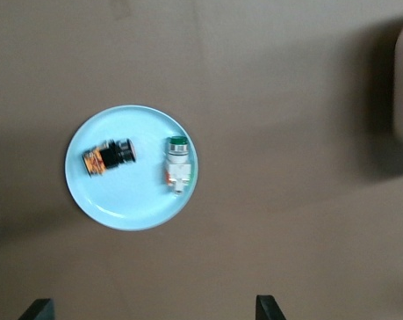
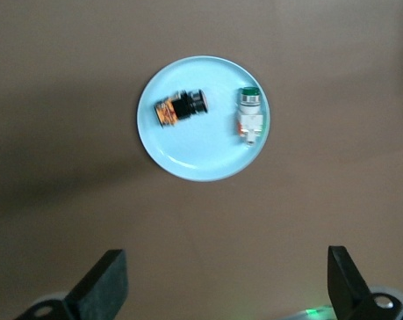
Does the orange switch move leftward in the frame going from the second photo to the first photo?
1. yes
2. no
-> 1
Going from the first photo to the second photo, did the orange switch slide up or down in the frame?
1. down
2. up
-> 2
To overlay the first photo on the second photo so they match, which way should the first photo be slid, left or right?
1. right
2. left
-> 1
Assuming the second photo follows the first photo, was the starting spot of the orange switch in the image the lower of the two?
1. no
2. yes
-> 2
